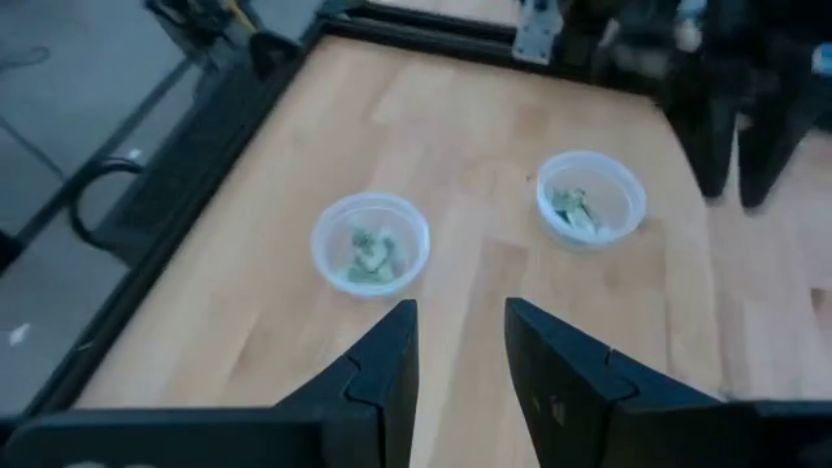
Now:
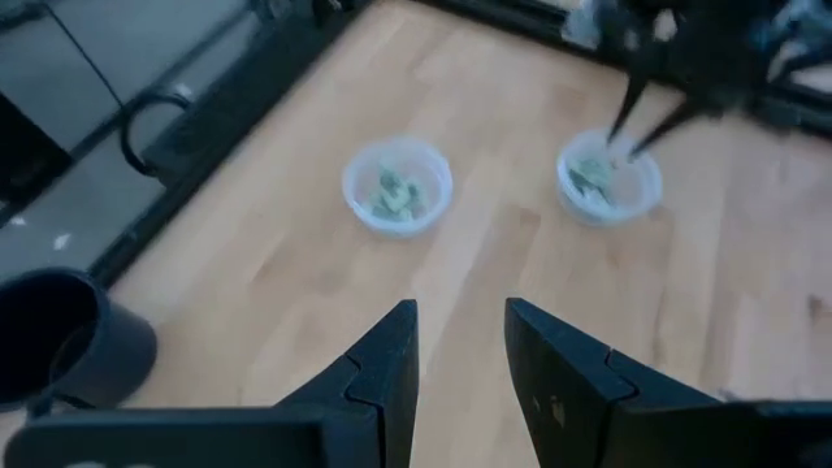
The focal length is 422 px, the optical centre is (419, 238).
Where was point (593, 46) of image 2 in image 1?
[545, 60]
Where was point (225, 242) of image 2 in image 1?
[193, 334]
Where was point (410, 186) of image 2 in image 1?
[384, 240]
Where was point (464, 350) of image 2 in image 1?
[474, 413]
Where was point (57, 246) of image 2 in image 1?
[15, 338]
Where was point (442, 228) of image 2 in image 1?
[427, 278]
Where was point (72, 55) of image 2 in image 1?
[7, 134]
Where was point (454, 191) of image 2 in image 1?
[433, 236]
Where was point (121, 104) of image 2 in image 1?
[66, 180]
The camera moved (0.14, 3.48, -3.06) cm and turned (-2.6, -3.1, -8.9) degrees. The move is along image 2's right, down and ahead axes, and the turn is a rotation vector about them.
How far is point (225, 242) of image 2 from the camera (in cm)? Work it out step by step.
Match in image 1: (193, 334)
Lens distortion: small
Corrected for the turn = (193, 334) rotated by (2.6, 3.1, 8.9) degrees = (213, 279)
Parallax in y = 279 - 242 = 37 px
Pixels from centre = 279 - 238 = 41 px
Depth = (focal length * move down - pixels from centre * move ahead) / parallax = (422 * 3.48 - 41 * (-3.06)) / 37 = (1468.56 - (-125.46)) / 37 = 1594.02 / 37 = 43.1 cm
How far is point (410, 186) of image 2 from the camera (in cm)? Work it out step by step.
Match in image 1: (384, 240)
Lens distortion: small
Corrected for the turn = (384, 240) rotated by (2.6, 3.1, 8.9) degrees = (408, 217)
Parallax in y = 217 - 186 = 31 px
Pixels from centre = 217 - 238 = -21 px
Depth = (focal length * move down - pixels from centre * move ahead) / parallax = (422 * 3.48 - (-21) * (-3.06)) / 31 = (1468.56 - 64.26) / 31 = 1404.3 / 31 = 45.3 cm
